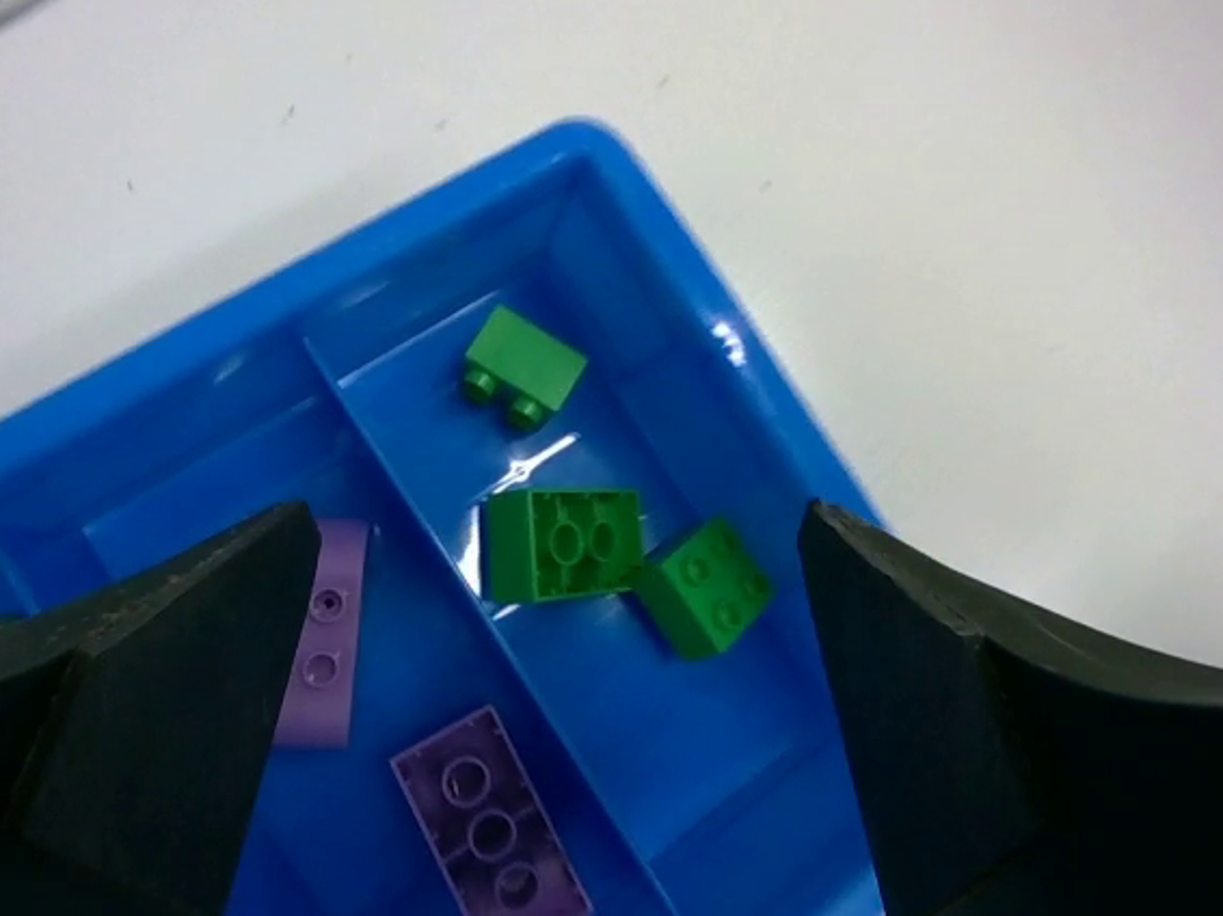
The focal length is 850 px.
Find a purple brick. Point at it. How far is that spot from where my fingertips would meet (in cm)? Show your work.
Where the fingertips would meet: at (555, 521), depth ~ 14.9 cm
Purple brick: at (472, 798), depth ~ 23.3 cm
Ahead = object depth - fingertip depth = 23.3 - 14.9 = 8.4 cm
Right of the fingertips ~ -2.7 cm
Down from the fingertips ~ 8.7 cm
Distance = sqrt(ahead**2 + right**2 + down**2) = sqrt(8.4**2 + (-2.7)**2 + 8.7**2) = 12.4 cm
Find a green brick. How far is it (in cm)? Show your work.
Location: (554, 543)
Edge pixels: (485, 546), (640, 546)
Size in pixels = 640 - 485 = 155 px
Real size ~ 4.9 cm
Depth = focal length * real size / size in pixels = 850 * 4.9 / 155 = 26.9 cm
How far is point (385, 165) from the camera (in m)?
0.28
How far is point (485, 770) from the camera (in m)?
0.23
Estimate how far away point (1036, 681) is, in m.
0.07
